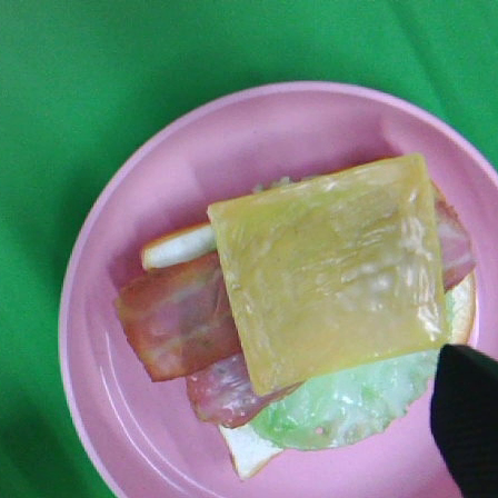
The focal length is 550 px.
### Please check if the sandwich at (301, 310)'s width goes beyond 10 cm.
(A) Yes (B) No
A

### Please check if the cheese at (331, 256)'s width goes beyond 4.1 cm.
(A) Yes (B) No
A

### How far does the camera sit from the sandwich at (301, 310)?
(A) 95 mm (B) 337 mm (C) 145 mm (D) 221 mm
D

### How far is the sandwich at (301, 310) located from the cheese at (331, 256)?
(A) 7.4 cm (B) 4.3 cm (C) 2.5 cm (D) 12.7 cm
C

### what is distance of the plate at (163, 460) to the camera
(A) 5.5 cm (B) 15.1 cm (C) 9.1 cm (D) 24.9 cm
D

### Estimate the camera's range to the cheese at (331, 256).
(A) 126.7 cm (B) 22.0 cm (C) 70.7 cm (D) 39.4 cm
B

